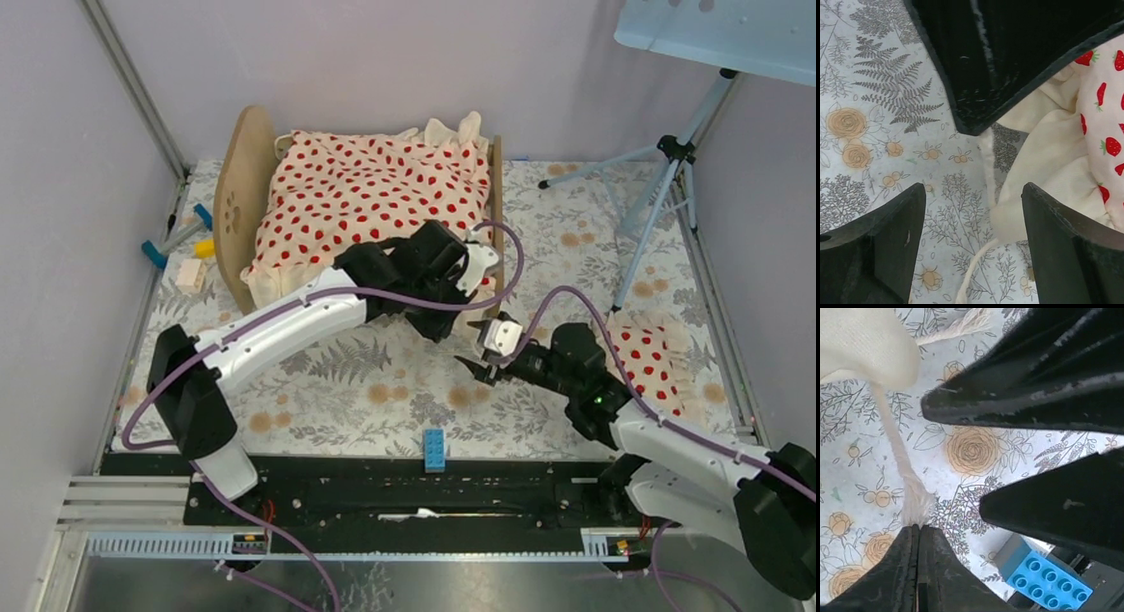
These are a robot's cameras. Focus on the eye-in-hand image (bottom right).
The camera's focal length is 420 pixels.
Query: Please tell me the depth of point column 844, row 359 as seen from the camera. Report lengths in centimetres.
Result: 19.0 cm
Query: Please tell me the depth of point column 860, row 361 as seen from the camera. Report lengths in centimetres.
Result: 19.3 cm
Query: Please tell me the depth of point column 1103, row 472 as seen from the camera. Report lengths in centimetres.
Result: 17.4 cm
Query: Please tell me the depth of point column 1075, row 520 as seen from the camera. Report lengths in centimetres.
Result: 16.2 cm
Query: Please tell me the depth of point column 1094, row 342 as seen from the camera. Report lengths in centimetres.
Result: 12.2 cm
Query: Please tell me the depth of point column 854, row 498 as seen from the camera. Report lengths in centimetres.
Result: 30.7 cm
